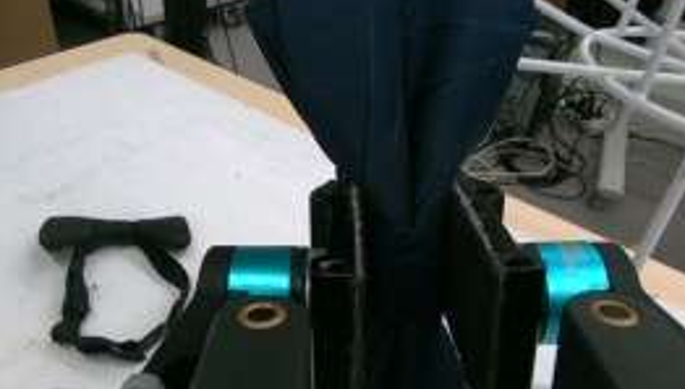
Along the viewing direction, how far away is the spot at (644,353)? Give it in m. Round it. Depth: 0.06 metres.
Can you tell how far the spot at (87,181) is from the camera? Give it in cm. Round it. Depth: 46 centimetres.
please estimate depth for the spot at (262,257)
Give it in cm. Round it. It's roughly 9 centimetres from the lens.
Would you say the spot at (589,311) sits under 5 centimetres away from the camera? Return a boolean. false
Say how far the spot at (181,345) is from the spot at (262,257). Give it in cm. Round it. Roughly 2 centimetres in a straight line.
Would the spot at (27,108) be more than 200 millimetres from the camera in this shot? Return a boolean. true
